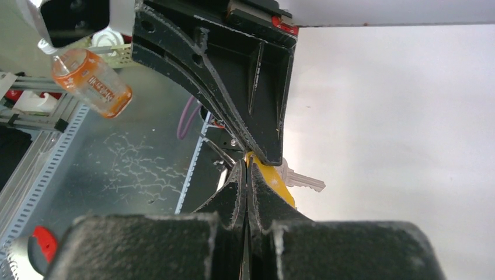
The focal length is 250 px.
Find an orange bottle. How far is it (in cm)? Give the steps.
Position in the image: (84, 76)
Edges: (70, 92), (97, 55)
Size in the image = √((97 − 70)² + (92 − 55)²) = 46 px
Physical size ≈ 9.2 cm
Depth = focal length × physical size ÷ size in the image = 250 × 9.2 ÷ 46 = 50.0 cm
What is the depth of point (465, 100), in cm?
45.5
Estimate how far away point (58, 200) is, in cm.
53.9
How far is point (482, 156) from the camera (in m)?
0.41
